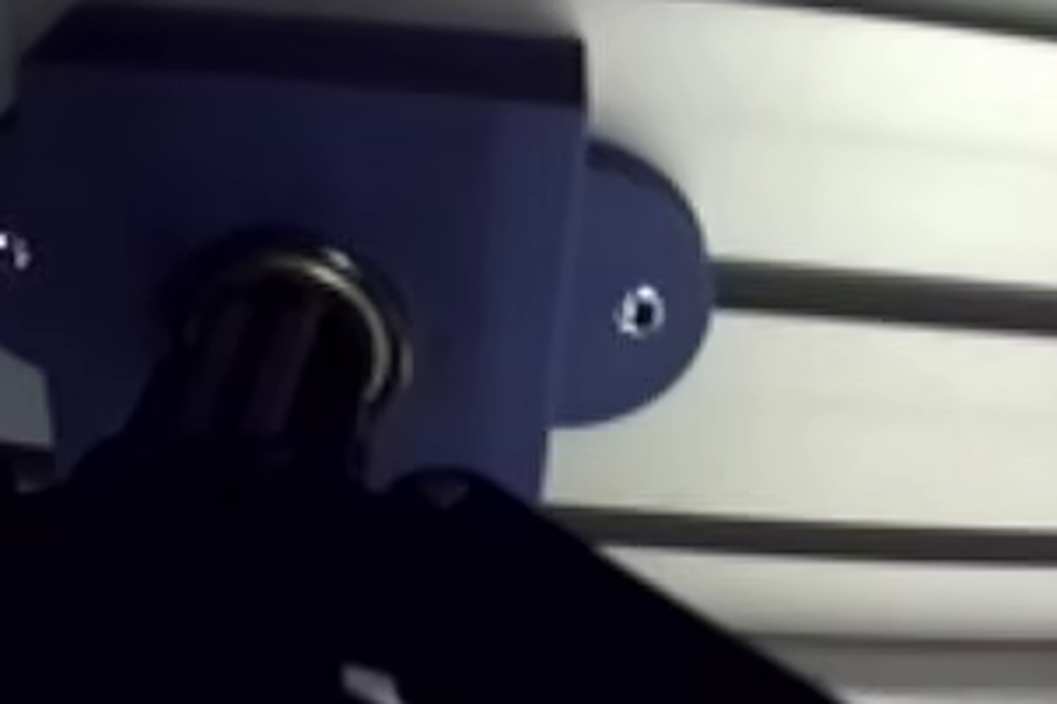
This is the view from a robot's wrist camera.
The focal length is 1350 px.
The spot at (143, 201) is 1in above the table.
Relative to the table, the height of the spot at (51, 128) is 1in.
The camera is 7in above the table.
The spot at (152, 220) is 1in above the table.
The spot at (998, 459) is 0in above the table.
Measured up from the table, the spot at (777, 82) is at 0in.
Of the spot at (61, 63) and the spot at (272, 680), the spot at (272, 680) is higher.
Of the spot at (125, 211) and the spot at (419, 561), the spot at (419, 561) is higher.
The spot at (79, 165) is 1in above the table.
